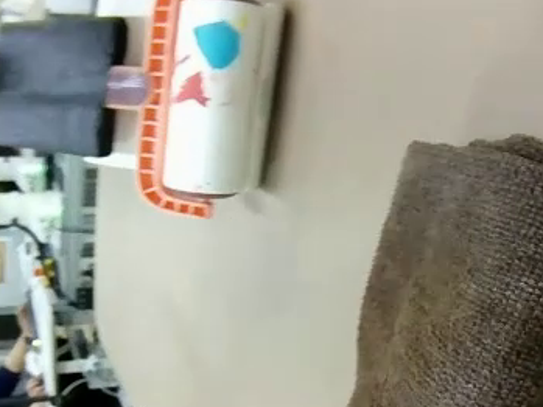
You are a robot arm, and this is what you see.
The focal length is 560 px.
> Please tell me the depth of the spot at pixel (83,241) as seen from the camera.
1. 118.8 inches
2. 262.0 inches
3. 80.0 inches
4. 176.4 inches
3.
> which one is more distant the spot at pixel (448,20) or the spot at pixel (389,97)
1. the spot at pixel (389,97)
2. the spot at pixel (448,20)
1.
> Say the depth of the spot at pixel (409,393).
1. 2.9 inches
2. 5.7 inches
2.
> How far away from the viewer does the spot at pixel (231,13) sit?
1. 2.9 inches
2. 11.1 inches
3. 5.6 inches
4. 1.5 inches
2.
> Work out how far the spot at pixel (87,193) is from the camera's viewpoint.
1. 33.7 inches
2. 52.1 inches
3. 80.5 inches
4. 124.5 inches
3.
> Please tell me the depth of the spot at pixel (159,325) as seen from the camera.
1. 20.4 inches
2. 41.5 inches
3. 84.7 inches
1.
